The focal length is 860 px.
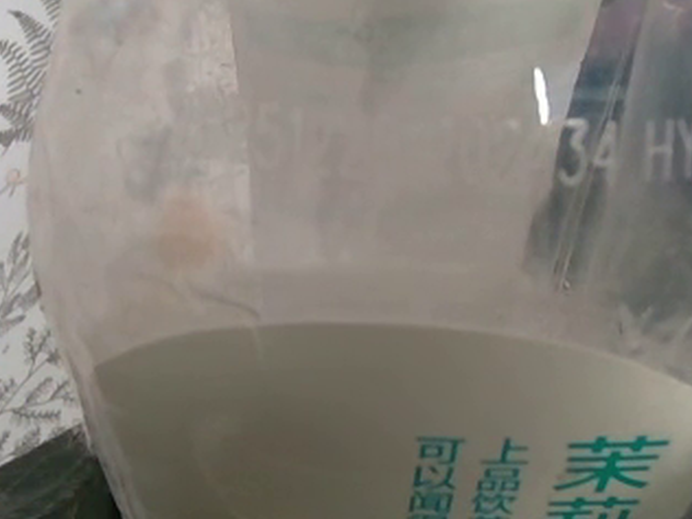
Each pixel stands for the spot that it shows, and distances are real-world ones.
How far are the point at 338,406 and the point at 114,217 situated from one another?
2.2 centimetres

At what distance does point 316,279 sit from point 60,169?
0.083ft

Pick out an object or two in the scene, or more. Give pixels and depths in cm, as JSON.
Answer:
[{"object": "pale-labelled bottle", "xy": [423, 283], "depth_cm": 5.9}]

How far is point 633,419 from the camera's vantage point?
6.5 cm

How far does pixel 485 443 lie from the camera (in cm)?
6.5

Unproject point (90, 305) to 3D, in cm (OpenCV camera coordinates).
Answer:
(-2.0, 0.4, 6.9)

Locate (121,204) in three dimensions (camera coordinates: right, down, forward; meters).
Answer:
(-0.017, -0.004, 0.066)

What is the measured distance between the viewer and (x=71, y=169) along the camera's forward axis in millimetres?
69

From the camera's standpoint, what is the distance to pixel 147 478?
7.6 cm

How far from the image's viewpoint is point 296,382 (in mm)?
63

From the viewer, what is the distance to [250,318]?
0.062 metres

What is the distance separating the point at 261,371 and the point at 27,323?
0.401 metres

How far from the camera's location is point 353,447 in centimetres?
6.6

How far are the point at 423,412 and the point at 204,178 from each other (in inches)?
0.92

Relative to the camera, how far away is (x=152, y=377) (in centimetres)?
6.8
